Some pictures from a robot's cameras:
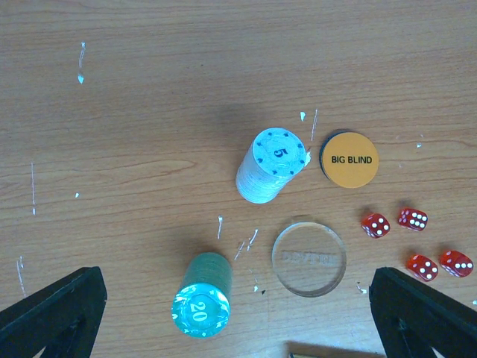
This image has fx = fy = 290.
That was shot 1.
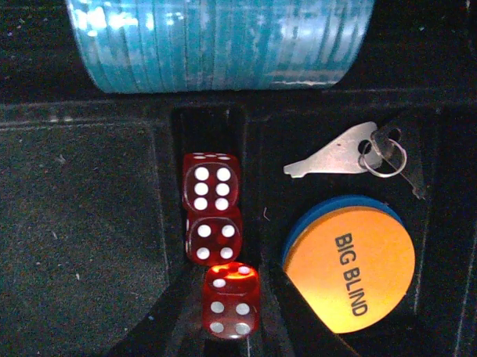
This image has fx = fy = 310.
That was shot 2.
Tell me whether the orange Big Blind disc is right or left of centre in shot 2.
right
